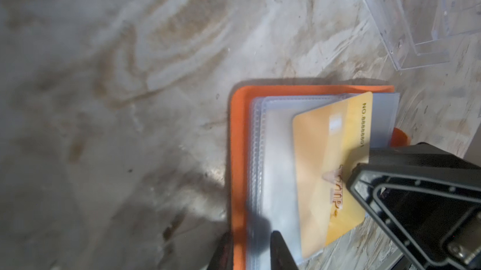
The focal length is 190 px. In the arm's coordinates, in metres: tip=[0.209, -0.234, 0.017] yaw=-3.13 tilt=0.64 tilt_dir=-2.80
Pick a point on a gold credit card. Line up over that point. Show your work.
Gold credit card: pixel (323, 162)
Where the gripper would land: (248, 245)
Offset right in the picture ~ 0.044 m
Offset up in the picture ~ 0.032 m
Picture right, in the arm's axes = (cos(yaw), sin(yaw)) = (cos(-3.13), sin(-3.13)) = (-1.000, -0.012)
Picture up, in the arm's axes = (-sin(yaw), cos(yaw)) = (0.012, -1.000)
Move = offset right * picture right + offset up * picture up = 0.044 * (-1.000, -0.012) + 0.032 * (0.012, -1.000) = (-0.044, -0.033) m
New position = tip + move = (0.209, -0.234) + (-0.044, -0.033) = (0.165, -0.267) m
Length of the move = sqrt((-0.044)**2 + (-0.033)**2) = 0.055 m
Lined up before the move (within 0.02 m)? 0.055 >= 0.02, so no
